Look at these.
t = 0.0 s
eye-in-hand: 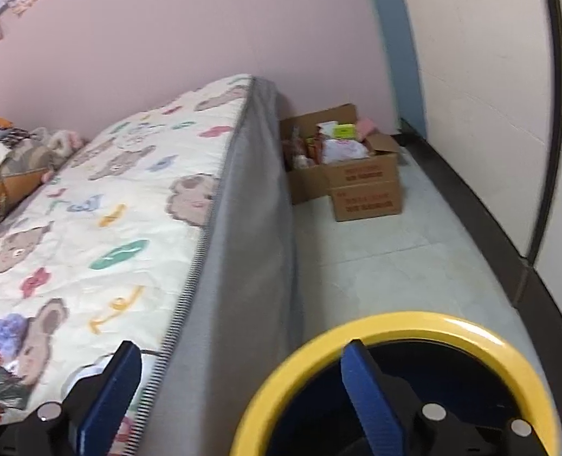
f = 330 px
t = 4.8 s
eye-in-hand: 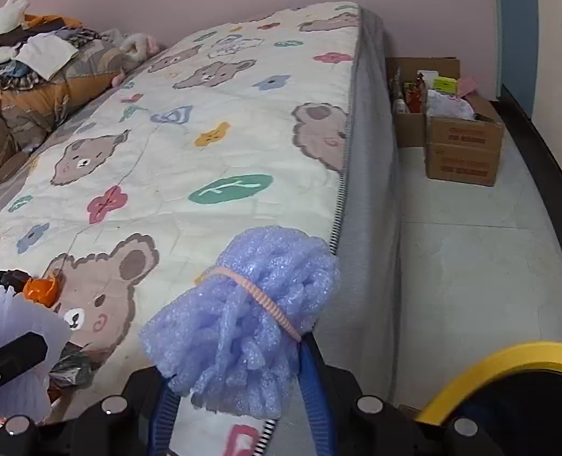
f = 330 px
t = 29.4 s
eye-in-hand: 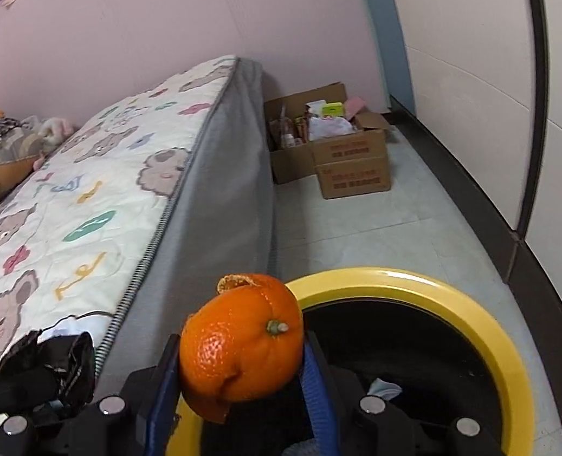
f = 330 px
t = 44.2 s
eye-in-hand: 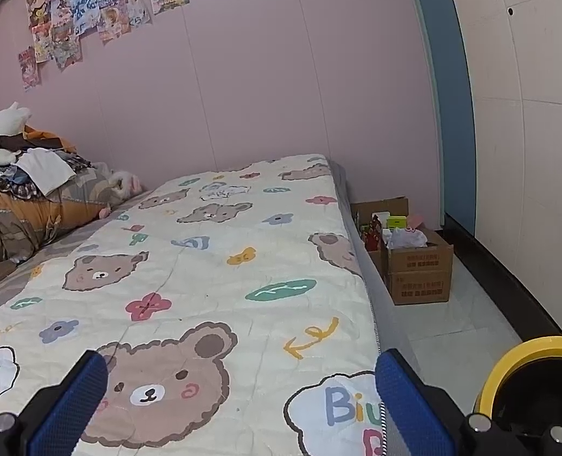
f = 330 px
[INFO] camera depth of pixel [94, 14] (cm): 142
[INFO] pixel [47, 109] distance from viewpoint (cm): 164
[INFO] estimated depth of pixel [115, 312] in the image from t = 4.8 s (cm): 31
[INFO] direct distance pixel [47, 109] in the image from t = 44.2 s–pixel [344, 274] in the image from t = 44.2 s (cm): 209
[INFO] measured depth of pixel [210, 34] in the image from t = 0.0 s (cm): 138
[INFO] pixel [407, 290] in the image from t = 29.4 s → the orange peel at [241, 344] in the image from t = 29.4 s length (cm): 21
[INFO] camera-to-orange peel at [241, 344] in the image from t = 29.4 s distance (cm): 10
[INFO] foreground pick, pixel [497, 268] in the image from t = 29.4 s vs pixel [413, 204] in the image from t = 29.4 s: pixel [497, 268] in the image from t = 29.4 s
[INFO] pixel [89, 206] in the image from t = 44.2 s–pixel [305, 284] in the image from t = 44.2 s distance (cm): 124
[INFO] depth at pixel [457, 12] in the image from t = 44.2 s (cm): 103
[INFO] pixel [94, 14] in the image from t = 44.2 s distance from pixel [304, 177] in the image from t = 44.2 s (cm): 158
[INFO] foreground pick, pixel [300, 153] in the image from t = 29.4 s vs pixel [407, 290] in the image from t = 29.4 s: pixel [407, 290] in the image from t = 29.4 s
